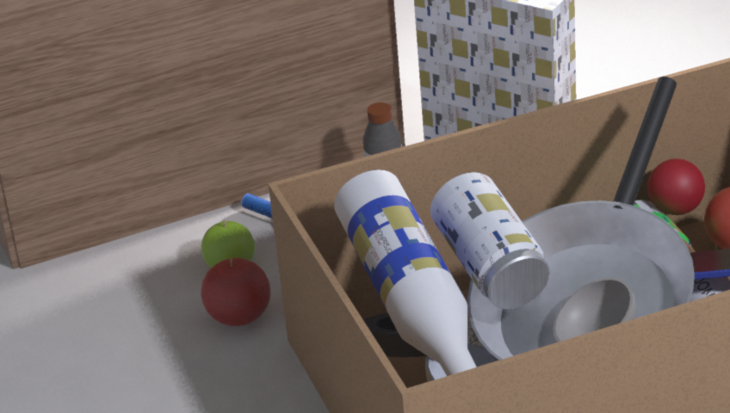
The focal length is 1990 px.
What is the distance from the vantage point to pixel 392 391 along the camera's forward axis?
1.90 metres

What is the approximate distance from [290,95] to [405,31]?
428 mm

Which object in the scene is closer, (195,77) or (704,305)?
(704,305)

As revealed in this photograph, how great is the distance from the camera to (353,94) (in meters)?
2.54

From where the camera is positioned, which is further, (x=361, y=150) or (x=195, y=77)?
(x=361, y=150)

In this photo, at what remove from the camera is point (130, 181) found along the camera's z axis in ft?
8.09

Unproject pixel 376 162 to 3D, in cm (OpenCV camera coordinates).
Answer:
(1.3, -4.9, 220.9)

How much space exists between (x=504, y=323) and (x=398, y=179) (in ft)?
0.72

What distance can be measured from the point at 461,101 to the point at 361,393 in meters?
0.58

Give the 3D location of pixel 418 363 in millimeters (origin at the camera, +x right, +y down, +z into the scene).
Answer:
(61, 178, 2247)

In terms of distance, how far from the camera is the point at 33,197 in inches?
95.26

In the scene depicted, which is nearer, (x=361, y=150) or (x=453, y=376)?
(x=453, y=376)

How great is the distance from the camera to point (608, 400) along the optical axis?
6.458 ft

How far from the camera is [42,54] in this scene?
2.33m

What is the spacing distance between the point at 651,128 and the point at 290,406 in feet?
1.65

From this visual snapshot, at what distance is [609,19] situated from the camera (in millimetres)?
2864

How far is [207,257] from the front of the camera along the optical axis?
2398 millimetres
